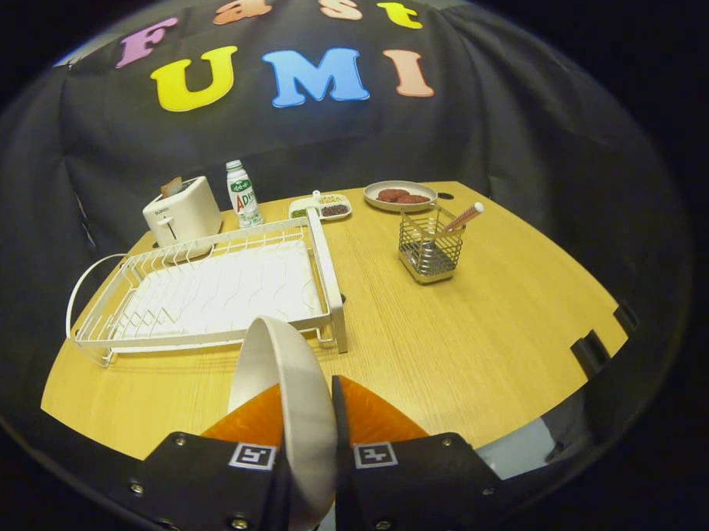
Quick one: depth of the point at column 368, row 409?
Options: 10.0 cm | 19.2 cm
10.0 cm

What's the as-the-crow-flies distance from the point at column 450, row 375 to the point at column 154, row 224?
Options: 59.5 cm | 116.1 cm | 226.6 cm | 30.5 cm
59.5 cm

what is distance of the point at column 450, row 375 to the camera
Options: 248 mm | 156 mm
248 mm

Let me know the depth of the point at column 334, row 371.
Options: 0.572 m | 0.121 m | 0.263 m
0.263 m

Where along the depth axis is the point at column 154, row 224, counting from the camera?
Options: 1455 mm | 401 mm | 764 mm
401 mm

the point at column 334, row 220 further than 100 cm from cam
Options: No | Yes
No

